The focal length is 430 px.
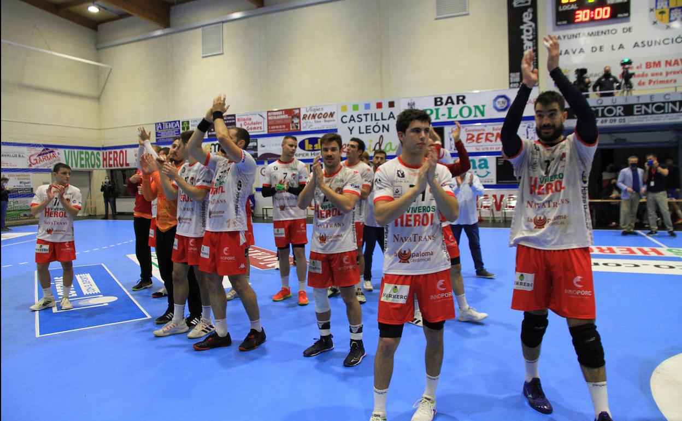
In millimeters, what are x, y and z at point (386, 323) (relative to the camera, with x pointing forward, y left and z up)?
(2936, -311, -772)

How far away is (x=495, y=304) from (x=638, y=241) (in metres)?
6.43

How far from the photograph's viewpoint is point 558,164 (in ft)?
10.2

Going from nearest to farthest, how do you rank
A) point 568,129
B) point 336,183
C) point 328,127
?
point 336,183 → point 568,129 → point 328,127

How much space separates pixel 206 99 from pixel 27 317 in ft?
52.9

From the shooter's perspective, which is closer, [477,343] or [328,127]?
[477,343]

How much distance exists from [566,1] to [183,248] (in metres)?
15.1

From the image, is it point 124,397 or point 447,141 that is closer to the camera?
point 124,397

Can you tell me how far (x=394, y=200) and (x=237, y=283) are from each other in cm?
227

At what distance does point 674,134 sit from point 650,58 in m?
2.66

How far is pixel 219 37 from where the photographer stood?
1966cm

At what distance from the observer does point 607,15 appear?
45.6 feet

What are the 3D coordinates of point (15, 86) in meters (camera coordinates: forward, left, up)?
(19.88, 15.00, 5.73)

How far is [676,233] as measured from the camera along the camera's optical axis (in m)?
11.1

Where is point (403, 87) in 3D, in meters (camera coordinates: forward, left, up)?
(16.67, -2.40, 4.74)

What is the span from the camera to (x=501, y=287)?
6441mm

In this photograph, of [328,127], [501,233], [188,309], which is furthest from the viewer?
[328,127]

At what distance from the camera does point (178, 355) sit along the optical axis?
4379mm

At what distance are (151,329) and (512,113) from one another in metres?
4.56

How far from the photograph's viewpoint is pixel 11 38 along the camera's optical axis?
1955cm

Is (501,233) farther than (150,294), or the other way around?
(501,233)

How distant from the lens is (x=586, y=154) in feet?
9.95

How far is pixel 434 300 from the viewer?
2.96 m
